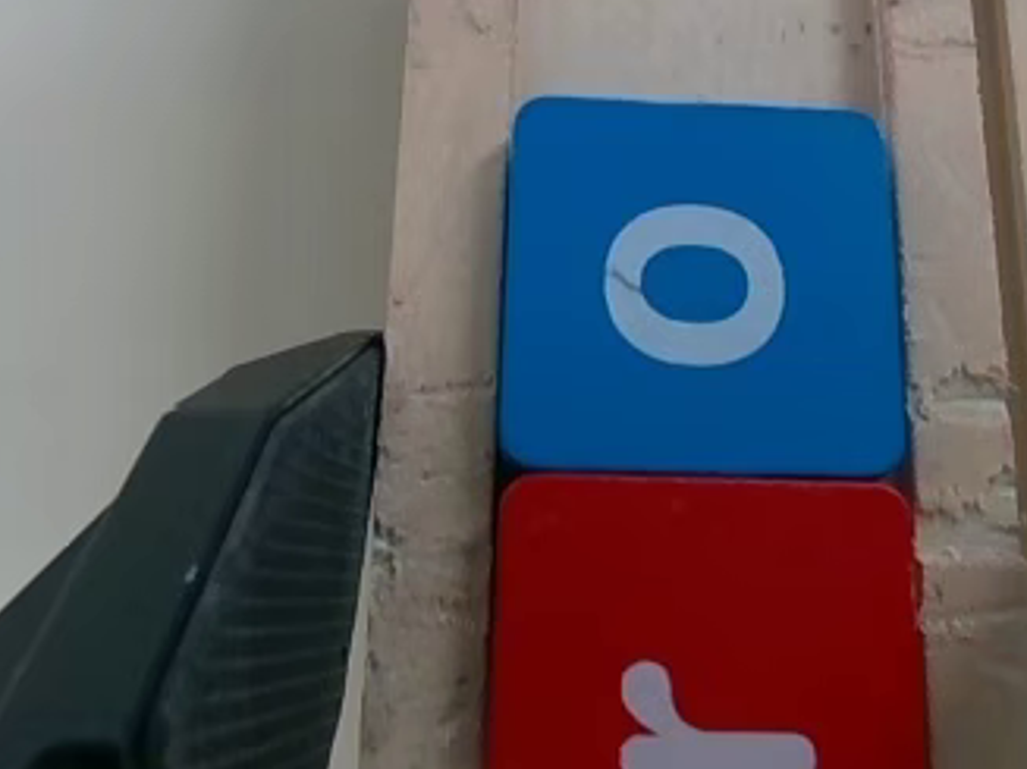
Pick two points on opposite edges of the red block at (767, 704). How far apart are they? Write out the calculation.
Real size ≈ 3.1 cm
Opposite edges: (491, 704), (924, 704)
Size in the image = 924 - 491 = 433 px
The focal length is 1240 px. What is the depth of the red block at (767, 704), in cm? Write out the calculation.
Depth = focal length · real size / size in the image = 1240 · 3.1 / 433 = 8.9 cm
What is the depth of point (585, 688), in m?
0.086
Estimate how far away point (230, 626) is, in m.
0.067
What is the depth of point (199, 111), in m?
0.146
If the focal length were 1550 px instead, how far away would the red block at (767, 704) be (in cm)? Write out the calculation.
Depth = focal length · real size / size in the image = 1550 · 3.1 / 433 = 11.1 cm
